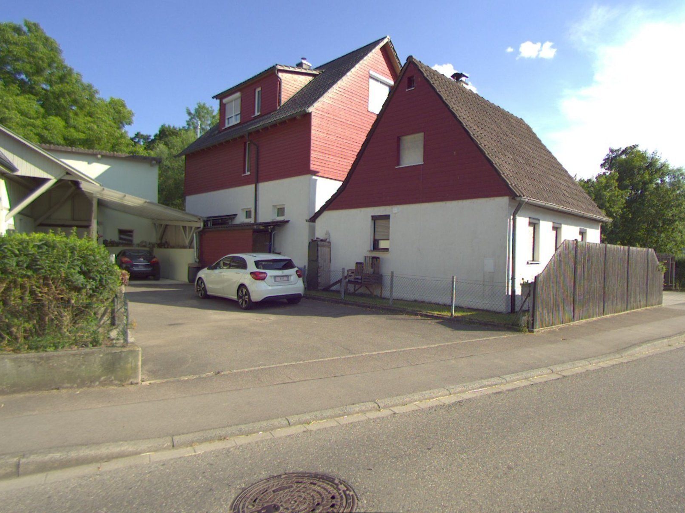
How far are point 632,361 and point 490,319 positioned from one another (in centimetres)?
312

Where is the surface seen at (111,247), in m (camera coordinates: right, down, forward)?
(-11.82, -0.45, 22.07)

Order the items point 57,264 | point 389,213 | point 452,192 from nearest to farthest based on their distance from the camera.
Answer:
point 57,264 → point 452,192 → point 389,213

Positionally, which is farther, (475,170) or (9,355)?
(475,170)

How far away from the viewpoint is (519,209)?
34.6 ft

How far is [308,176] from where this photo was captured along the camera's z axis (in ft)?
52.0

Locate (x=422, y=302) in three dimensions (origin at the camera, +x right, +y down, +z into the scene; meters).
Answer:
(2.28, 1.27, 11.89)

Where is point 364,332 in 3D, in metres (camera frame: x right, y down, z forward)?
(0.48, 1.56, 8.92)

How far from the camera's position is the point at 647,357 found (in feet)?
24.0

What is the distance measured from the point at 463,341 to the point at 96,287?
6051mm

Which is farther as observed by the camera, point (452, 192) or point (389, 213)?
point (389, 213)

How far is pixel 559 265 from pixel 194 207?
732 inches

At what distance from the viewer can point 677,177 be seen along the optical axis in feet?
118

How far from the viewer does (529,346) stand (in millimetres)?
7615

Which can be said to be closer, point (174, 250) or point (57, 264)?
point (57, 264)

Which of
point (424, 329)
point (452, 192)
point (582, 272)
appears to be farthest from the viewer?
point (452, 192)

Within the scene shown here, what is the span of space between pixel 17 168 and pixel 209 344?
13780 mm

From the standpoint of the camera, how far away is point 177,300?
14340 millimetres

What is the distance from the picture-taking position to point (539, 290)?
853 centimetres

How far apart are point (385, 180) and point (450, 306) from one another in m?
4.68

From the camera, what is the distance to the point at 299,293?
11.9 metres

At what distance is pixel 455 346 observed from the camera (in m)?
7.50

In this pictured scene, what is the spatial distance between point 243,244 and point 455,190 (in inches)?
341
